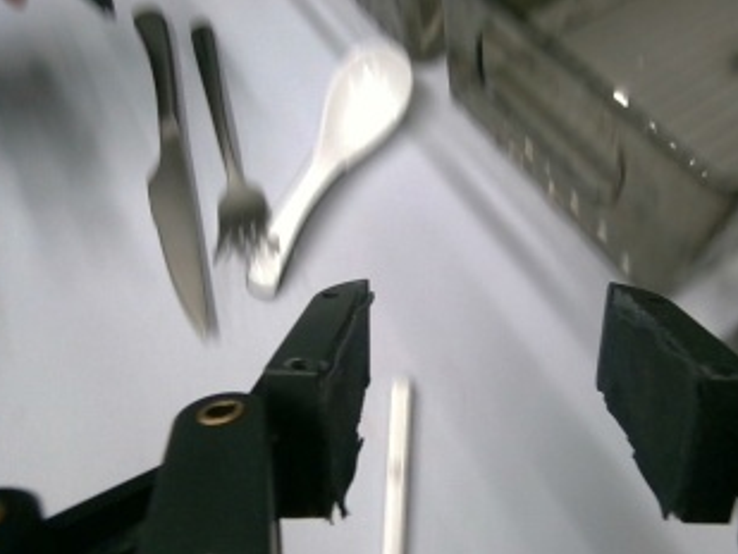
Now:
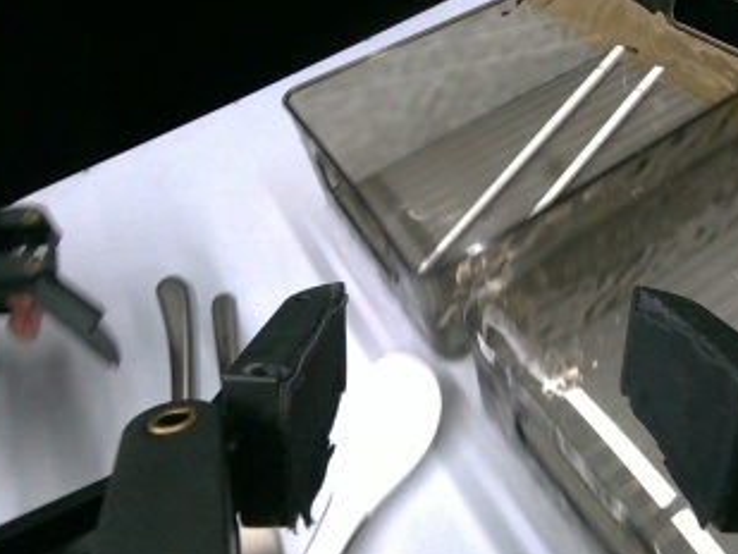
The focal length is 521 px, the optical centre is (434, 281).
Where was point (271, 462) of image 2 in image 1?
on the gripper
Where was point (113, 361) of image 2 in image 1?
[102, 6]
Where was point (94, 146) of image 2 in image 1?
out of view
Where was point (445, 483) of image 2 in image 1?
[415, 157]
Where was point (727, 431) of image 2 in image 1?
on the gripper
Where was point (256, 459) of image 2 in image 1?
on the gripper
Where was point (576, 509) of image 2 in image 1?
[527, 133]
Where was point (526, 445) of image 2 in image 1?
[487, 93]
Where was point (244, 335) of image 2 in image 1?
[225, 52]
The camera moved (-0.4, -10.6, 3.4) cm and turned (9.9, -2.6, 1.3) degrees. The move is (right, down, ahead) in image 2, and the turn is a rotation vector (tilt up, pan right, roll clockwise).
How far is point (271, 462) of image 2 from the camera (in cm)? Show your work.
In image 1: it moves with the camera, so can't triangulate
Depth ≈ 6.9 cm
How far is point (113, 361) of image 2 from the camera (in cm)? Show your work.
In image 1: (102, 6)
Lens distortion: small
Corrected for the turn = (102, 6) rotated by (-9.9, 2.6, -1.3) degrees = (151, 124)
Parallax in y = 124 − 361 = -237 px
Pixels from centre = 124 − 281 = -157 px
Depth = (focal length × move down − pixels from centre × move ahead) ÷ parallax = (521 × (-10.6) − (-157) × 3.4) ÷ (-237) = (-5522.6 − (-533.8)) ÷ (-237) = -4988.8 ÷ (-237) = 21.0 cm
